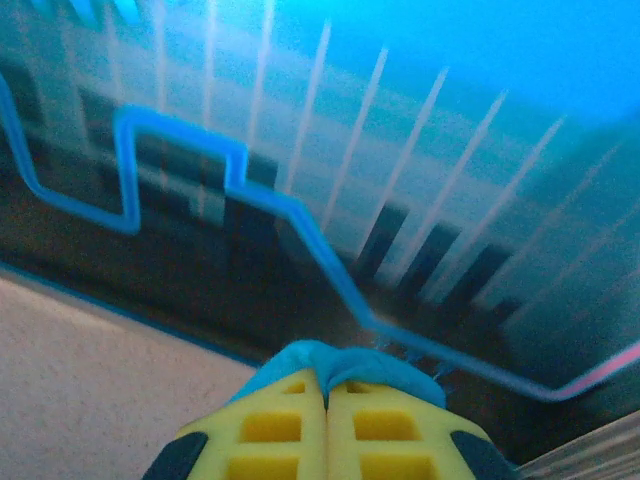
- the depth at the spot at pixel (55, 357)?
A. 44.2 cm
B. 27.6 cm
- A
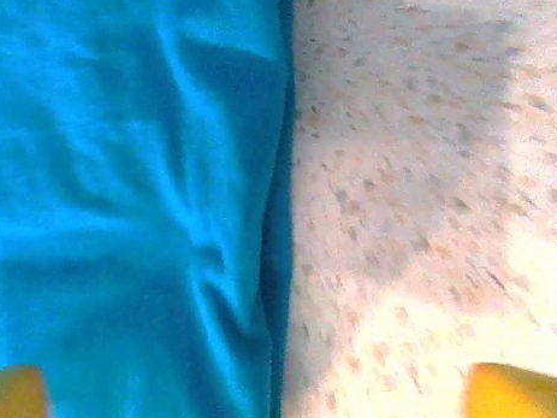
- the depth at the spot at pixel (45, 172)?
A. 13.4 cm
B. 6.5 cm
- A
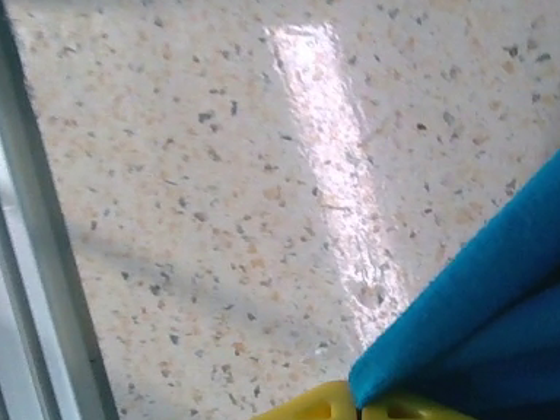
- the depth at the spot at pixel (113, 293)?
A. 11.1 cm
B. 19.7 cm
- B
